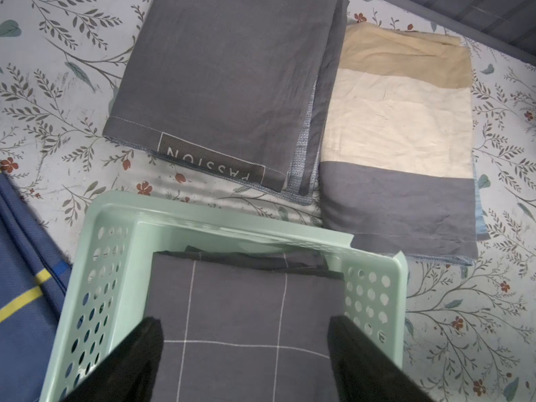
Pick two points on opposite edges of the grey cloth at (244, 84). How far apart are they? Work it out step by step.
Actual size ≈ 22.2 cm
Opposite edges: (129, 62), (326, 100)
Size in the image = sqrt((326 - 129)^2 + (100 - 62)^2) = 201 px
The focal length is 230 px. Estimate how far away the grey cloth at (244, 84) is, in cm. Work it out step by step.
Depth = focal length * actual size / size in the image = 230 * 22.2 / 201 = 25.4 cm
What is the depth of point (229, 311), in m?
0.202
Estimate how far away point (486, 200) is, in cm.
31.5
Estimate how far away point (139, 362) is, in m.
0.077
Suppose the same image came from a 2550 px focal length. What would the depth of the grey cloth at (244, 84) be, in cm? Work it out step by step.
Depth = focal length * actual size / size in the image = 2550 * 22.2 / 201 = 281.6 cm
